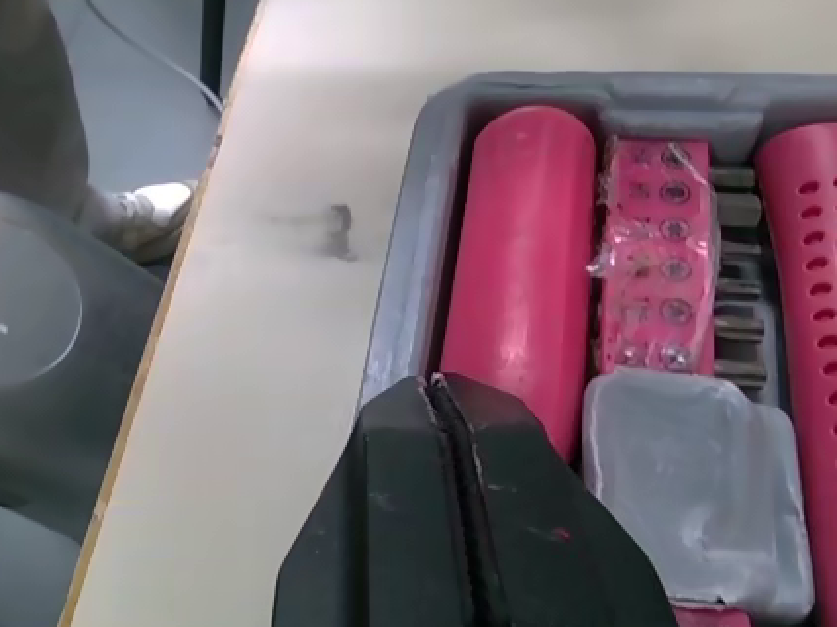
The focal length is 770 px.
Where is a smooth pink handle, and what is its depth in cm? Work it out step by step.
Location: (516, 328)
Opposite edges: (456, 271), (588, 285)
Span in pixels = sqrt((588 - 456)^2 + (285 - 271)^2) = 133 px
True span: about 2.0 cm
Depth = focal length * true span / span in pixels = 770 * 2.0 / 133 = 11.6 cm
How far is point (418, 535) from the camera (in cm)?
6.2
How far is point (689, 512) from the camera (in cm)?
9.4
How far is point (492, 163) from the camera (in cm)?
12.7
